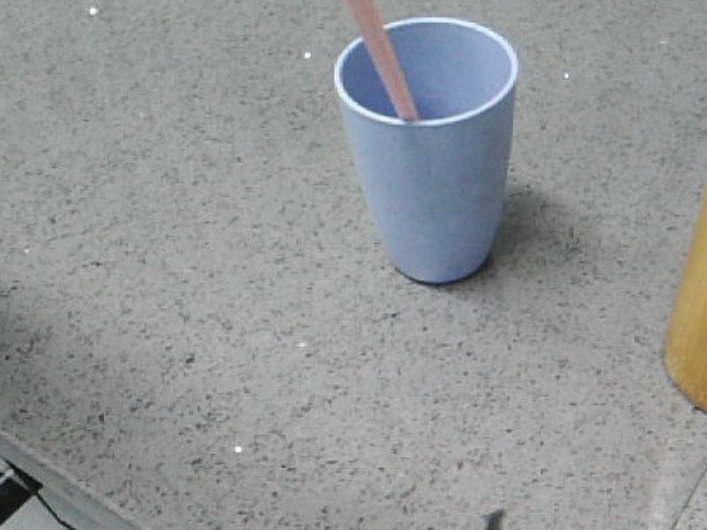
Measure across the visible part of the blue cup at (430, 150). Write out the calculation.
Real span ≈ 6.8 cm
Edges: (352, 150), (508, 150)
Apparent span = 508 − 352 = 156 px
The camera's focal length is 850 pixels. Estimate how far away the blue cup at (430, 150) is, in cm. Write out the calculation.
Depth = focal length × real span ÷ apparent span = 850 × 6.8 ÷ 156 = 37.1 cm
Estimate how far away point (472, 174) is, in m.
0.370
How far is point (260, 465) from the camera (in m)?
0.371
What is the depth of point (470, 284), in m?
0.433
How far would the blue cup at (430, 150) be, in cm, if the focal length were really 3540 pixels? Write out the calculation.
Depth = focal length × real span ÷ apparent span = 3540 × 6.8 ÷ 156 = 154.3 cm
